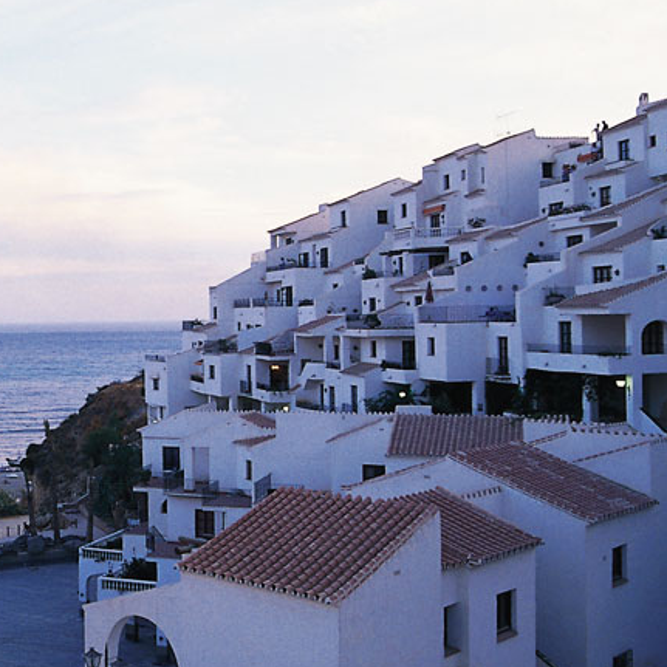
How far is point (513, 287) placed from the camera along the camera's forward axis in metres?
44.2

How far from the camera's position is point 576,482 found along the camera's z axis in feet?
69.3

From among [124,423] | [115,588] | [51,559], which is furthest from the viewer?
[124,423]

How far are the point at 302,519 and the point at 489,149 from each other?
4118cm

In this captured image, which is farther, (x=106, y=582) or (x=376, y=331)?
(x=376, y=331)

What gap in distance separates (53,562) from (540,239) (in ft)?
85.6

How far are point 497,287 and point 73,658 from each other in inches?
960

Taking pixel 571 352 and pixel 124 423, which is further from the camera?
pixel 124 423

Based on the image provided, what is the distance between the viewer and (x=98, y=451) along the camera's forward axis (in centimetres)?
4968

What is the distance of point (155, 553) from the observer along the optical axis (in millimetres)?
31698

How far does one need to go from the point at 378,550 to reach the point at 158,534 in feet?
72.6

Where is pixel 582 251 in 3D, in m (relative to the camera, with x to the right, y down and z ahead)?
(9.99, -3.30, 39.11)

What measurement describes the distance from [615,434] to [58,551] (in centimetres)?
2735

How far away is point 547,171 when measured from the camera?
5542 cm

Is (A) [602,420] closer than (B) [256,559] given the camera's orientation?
No

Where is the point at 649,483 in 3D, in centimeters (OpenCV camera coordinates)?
(684, 325, 2133)

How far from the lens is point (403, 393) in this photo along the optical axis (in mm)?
42114

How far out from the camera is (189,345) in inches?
2464

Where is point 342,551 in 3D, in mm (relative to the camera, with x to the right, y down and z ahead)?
(134, 3220, 14465)

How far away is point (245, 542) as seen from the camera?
1558 cm

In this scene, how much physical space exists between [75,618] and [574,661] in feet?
63.3

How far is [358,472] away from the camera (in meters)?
29.3

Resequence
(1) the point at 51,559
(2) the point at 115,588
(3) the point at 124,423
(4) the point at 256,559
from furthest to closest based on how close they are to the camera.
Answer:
1. (3) the point at 124,423
2. (1) the point at 51,559
3. (2) the point at 115,588
4. (4) the point at 256,559
